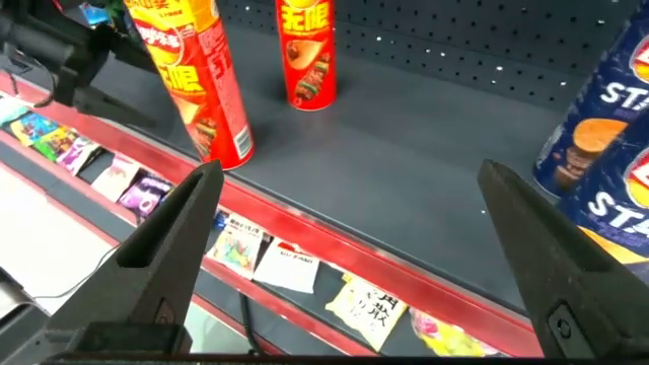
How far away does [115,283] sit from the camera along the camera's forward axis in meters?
0.073

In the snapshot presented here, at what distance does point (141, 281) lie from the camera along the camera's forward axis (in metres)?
0.074

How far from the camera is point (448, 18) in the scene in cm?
42.7

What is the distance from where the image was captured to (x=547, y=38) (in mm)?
386

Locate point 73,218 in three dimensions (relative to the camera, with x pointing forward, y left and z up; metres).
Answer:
(1.389, 1.023, -0.144)

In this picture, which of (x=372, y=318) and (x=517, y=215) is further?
(x=372, y=318)

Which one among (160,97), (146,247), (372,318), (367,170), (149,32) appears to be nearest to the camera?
(146,247)

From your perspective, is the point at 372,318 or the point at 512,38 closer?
the point at 512,38

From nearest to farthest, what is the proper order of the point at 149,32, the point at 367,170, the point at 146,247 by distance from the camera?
the point at 146,247 → the point at 149,32 → the point at 367,170

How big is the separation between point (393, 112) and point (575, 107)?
20.1 cm

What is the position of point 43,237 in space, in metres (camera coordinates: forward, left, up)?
(1.391, 1.149, -0.223)

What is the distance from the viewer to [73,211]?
1383mm

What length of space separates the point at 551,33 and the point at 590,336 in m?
0.426

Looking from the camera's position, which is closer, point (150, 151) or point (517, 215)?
point (517, 215)

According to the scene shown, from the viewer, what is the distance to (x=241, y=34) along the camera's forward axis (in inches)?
23.88

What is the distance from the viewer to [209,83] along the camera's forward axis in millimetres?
291

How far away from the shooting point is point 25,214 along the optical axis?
1458mm

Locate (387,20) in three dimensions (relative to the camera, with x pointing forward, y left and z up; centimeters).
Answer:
(47.0, -9.4, 23.0)

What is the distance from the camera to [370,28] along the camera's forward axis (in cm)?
49.1

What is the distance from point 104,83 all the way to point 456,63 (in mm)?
531

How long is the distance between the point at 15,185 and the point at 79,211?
1.372ft

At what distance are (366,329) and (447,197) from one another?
0.409 metres

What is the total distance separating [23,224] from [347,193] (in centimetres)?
168.4
